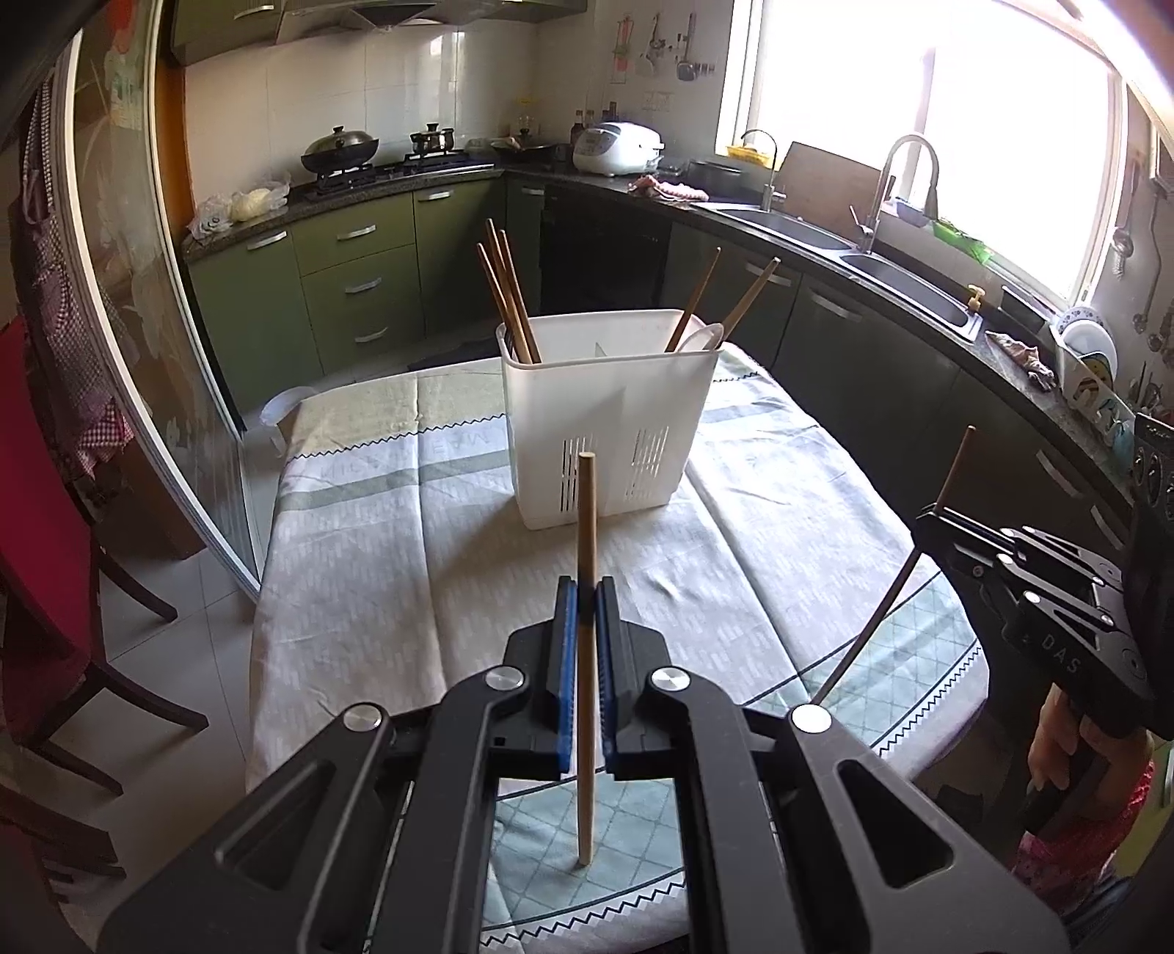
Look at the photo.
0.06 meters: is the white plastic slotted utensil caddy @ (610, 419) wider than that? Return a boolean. True
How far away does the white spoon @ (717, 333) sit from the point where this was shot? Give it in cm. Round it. Somewhere near 28 centimeters.
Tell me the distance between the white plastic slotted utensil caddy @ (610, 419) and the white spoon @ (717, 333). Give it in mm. Just about 93 millimeters.
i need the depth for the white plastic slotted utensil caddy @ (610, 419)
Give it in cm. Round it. Approximately 30 centimeters.
